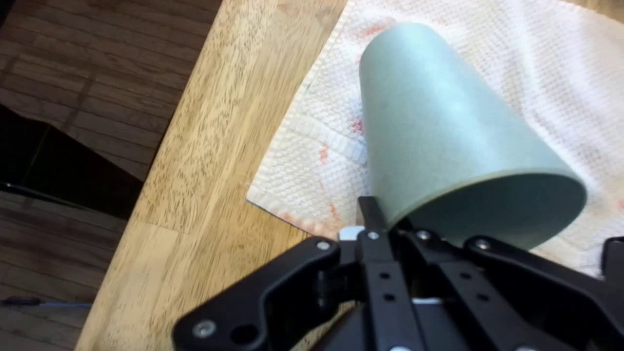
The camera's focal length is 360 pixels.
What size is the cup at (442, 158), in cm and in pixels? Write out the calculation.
True span ~ 12.7 cm
Edge pixels: (360, 75), (532, 248)
Span in the image = sqrt((532 - 360)**2 + (248 - 75)**2) = 244 px
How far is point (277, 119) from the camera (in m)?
0.261
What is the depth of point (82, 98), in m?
1.204
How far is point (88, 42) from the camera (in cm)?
125.3
